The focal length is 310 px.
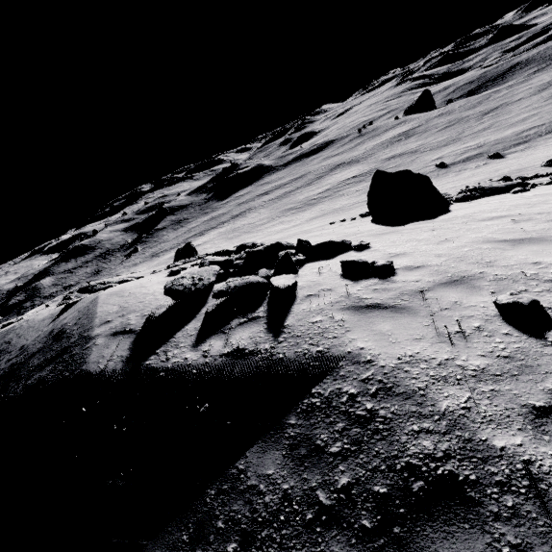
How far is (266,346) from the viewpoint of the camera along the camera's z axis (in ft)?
16.9

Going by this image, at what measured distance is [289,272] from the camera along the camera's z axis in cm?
706

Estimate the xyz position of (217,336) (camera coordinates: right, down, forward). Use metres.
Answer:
(-1.13, 1.17, 5.99)

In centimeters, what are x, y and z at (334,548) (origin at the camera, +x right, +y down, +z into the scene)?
(52, 245, 272)

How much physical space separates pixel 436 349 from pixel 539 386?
1.10 m

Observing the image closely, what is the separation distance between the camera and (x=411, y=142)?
64081mm

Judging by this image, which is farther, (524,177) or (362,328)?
(524,177)

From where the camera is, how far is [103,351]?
6.94m

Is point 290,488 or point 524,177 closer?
point 290,488

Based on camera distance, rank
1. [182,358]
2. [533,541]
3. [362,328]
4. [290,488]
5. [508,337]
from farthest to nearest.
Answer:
1. [182,358]
2. [362,328]
3. [508,337]
4. [290,488]
5. [533,541]

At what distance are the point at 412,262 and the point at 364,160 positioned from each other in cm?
6957

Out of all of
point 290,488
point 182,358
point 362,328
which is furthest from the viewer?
point 182,358

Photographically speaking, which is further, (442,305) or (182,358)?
(182,358)

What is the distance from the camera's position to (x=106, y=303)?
33.8 ft

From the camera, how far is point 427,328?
451 centimetres

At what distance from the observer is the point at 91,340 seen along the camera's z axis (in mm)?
7777

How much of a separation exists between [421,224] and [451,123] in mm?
68463

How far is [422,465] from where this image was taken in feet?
9.55

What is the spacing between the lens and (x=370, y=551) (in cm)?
259

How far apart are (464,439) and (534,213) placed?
28.9 ft

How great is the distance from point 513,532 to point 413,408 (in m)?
1.23

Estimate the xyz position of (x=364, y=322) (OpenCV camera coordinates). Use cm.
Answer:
(147, 77, 502)

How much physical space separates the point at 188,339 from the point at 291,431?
3.17 m
